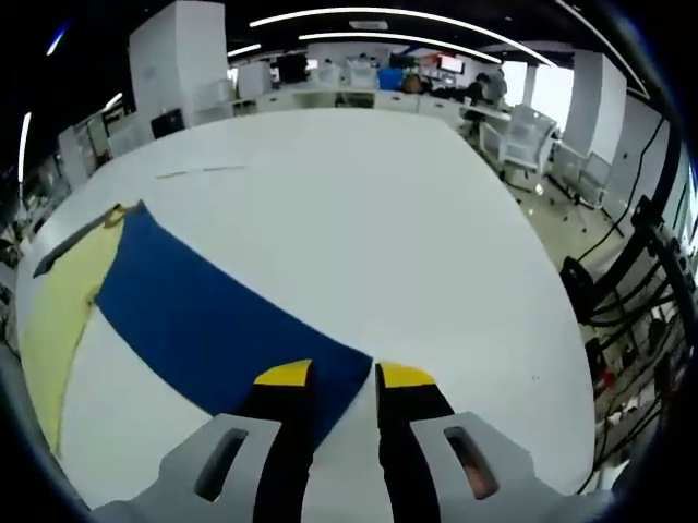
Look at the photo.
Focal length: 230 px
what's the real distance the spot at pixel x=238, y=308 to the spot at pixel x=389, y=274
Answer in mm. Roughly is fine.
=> The distance is about 124 mm.
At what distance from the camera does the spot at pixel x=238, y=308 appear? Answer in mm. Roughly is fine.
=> Approximately 160 mm.
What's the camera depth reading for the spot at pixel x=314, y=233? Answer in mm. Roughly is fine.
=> It's 226 mm away.
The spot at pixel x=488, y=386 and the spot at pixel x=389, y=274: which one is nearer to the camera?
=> The spot at pixel x=488, y=386 is nearer.
